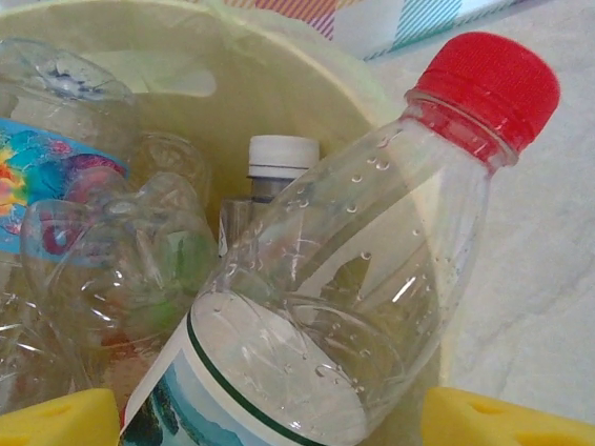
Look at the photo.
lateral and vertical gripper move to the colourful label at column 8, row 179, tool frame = left by 9.5 cm / up by 3.1 cm
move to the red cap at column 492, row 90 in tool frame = right by 5.2 cm / up by 6.5 cm / forward by 3.3 cm
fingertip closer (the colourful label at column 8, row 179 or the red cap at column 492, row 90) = the red cap
